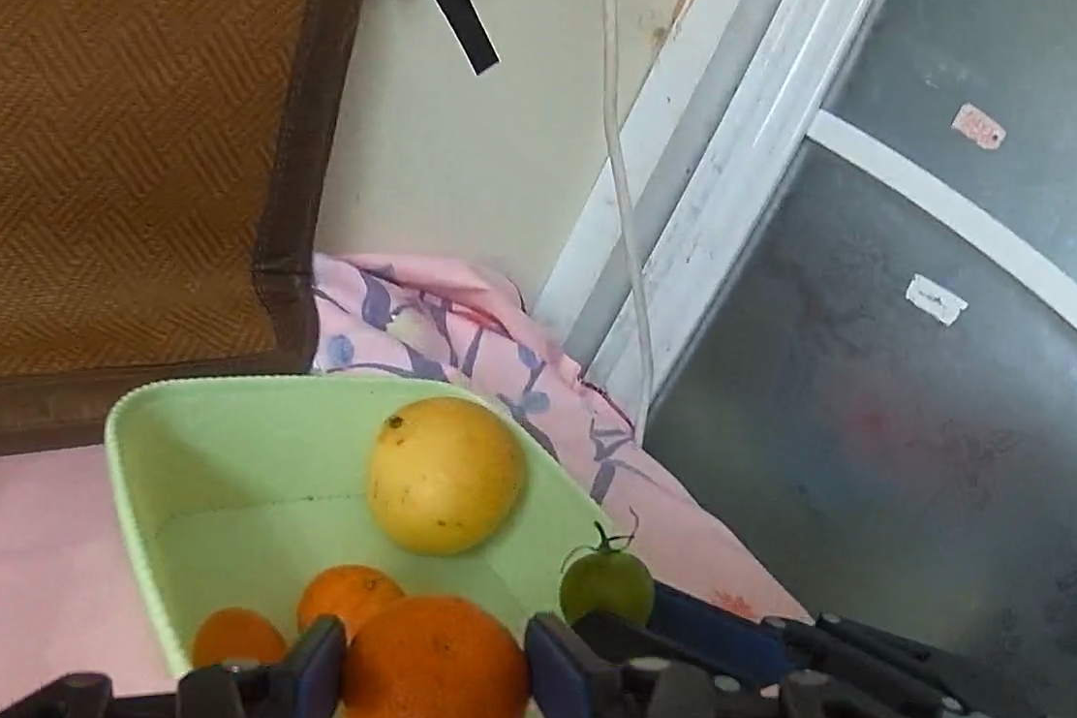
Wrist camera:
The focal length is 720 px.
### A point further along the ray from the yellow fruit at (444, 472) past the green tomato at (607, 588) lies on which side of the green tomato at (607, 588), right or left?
Right

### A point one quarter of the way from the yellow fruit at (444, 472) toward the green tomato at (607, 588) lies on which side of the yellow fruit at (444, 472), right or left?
Right

